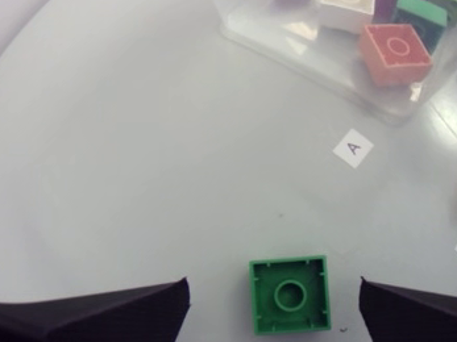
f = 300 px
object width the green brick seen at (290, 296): 3 centimeters
